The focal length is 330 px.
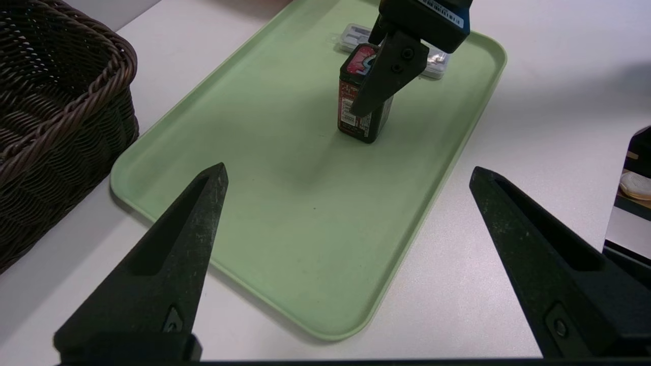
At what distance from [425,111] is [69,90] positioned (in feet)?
1.224

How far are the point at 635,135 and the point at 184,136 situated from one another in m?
0.461

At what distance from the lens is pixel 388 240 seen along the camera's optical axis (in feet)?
0.917

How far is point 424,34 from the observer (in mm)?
188

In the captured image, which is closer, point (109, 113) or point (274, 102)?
point (109, 113)

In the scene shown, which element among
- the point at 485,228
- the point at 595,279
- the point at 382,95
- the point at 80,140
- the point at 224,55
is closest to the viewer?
the point at 595,279

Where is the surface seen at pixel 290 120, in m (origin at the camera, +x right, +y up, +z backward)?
(-0.036, 0.068, -0.341)

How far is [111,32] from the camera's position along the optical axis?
255 millimetres

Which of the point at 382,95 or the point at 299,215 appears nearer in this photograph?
the point at 382,95

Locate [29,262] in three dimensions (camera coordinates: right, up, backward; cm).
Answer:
(-25.0, -6.5, -27.5)

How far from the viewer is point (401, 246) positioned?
27.7cm

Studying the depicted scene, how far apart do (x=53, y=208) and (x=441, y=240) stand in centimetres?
33.0

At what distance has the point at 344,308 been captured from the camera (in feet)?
0.834

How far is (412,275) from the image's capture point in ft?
0.875

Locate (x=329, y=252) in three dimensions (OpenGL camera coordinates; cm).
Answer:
(0.4, -5.6, -27.5)

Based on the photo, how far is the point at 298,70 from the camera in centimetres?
37.5

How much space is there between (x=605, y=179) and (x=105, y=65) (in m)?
0.461

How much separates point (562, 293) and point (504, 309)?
21.0 centimetres

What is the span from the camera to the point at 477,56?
1.261 feet

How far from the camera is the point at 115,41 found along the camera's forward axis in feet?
0.826

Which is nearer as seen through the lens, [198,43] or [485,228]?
[485,228]

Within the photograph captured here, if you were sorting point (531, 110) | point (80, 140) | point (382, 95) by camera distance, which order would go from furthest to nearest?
point (531, 110)
point (80, 140)
point (382, 95)

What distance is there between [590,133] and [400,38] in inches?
10.55
